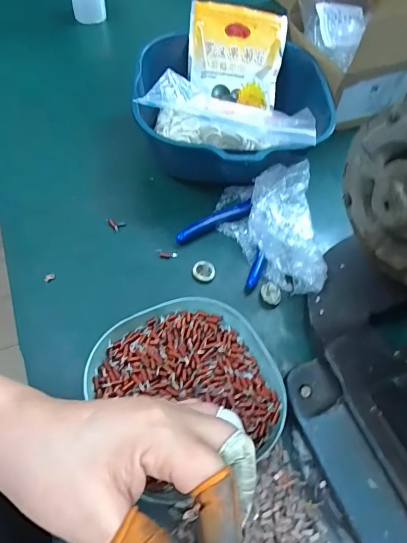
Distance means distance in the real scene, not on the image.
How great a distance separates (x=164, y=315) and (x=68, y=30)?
602 mm

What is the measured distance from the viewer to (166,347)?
0.30 metres

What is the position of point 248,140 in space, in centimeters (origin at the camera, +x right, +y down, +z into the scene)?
(4.4, -12.8, 38.9)

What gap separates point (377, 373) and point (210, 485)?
173 mm

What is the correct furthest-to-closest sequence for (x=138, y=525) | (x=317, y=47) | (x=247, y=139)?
(x=317, y=47) → (x=247, y=139) → (x=138, y=525)

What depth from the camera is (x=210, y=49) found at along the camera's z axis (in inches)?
17.74

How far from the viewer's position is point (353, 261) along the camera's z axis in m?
0.37

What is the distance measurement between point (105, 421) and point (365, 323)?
22.6 cm

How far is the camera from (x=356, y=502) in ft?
0.84

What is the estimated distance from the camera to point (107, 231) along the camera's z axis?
15.51 inches

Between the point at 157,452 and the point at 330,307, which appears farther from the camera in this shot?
the point at 330,307

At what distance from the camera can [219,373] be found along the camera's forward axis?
304mm

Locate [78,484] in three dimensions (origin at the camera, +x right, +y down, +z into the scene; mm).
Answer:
(-54, 92, 171)

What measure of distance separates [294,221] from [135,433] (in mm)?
262

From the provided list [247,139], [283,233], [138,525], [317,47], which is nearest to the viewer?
[138,525]

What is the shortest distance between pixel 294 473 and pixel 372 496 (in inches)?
1.99

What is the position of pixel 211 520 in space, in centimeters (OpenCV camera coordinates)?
(0.3, 10.6, 16.7)

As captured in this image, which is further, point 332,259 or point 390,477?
point 332,259

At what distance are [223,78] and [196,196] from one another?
0.496 ft

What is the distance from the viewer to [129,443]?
7.04 inches

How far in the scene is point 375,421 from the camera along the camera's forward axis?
0.890ft

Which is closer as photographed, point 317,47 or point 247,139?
point 247,139

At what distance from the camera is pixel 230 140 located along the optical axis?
398mm
